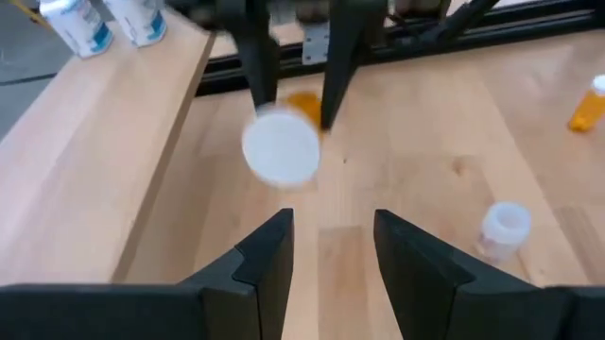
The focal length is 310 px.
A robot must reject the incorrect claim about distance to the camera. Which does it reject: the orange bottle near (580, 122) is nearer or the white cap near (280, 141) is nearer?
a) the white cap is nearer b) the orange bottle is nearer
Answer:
b
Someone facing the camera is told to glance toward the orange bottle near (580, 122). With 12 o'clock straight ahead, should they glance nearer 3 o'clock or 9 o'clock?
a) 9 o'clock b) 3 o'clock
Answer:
a
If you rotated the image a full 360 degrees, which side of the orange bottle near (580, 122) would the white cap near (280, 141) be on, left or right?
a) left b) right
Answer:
a
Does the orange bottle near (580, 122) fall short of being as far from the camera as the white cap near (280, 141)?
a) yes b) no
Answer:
b
